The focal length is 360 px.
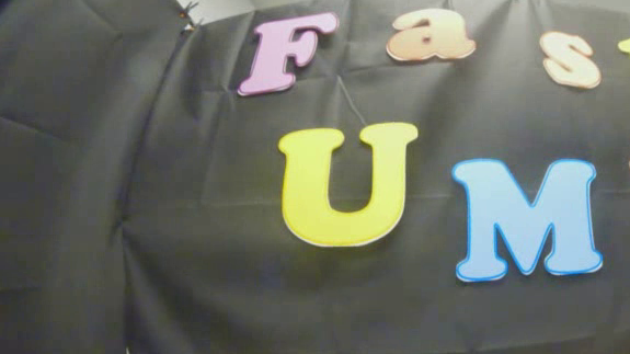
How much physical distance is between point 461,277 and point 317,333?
36.5 cm

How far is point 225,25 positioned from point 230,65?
0.31 metres

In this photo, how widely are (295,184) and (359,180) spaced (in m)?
0.16

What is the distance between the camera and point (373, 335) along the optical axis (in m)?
0.70

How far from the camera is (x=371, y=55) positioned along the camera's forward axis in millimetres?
1024

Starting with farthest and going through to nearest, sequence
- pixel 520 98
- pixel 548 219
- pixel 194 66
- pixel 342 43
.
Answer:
pixel 194 66
pixel 342 43
pixel 520 98
pixel 548 219

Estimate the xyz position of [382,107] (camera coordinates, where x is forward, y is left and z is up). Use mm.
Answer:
(919, -172, 213)

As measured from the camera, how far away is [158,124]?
1099 mm

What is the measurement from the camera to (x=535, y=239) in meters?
0.66

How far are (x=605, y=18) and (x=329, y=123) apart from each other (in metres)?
1.09

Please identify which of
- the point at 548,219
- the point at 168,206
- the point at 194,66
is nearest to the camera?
the point at 548,219

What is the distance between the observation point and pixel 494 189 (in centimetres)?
73.0

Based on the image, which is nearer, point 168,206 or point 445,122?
point 445,122

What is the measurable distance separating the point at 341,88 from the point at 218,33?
0.70m

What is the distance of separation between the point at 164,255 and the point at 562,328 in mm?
1032

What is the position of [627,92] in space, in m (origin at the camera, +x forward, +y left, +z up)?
(0.713, -0.875, 0.347)

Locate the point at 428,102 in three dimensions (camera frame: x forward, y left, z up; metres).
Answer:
(0.885, -0.289, 0.233)

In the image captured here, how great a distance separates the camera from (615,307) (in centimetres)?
52.3

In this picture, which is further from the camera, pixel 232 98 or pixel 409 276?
pixel 232 98

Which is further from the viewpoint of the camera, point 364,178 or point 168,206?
point 168,206

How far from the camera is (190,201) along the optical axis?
94.6 centimetres

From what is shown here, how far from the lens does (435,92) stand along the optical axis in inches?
35.15

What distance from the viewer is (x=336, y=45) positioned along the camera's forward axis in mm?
1090
